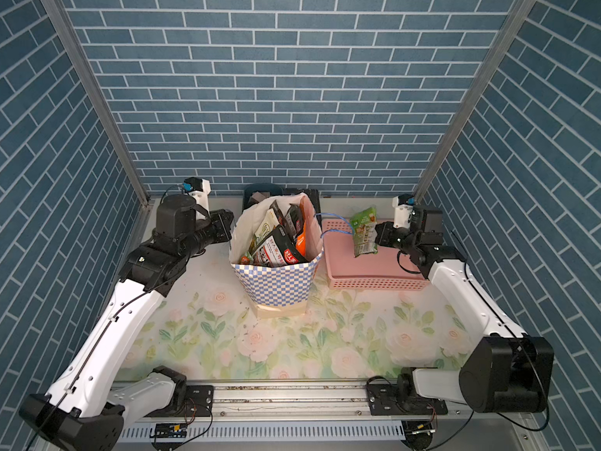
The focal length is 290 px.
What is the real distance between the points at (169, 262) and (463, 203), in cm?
99.1
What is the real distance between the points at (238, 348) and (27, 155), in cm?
73.2
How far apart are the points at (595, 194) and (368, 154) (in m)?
0.636
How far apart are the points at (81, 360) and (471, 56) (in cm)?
118.0
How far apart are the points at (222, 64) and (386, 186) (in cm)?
82.7
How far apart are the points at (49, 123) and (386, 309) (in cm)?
109.6
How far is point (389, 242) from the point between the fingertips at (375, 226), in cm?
11.0
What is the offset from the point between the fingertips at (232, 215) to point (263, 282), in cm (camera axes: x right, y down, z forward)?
7.5, 17.4, 5.0
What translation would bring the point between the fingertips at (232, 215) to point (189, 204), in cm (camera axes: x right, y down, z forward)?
-5.0, -1.5, -19.5
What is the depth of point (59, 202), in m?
0.764
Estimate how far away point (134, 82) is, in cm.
90.0
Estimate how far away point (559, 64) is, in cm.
66.0
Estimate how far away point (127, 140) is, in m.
1.061
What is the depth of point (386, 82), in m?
0.902
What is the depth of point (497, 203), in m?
0.835
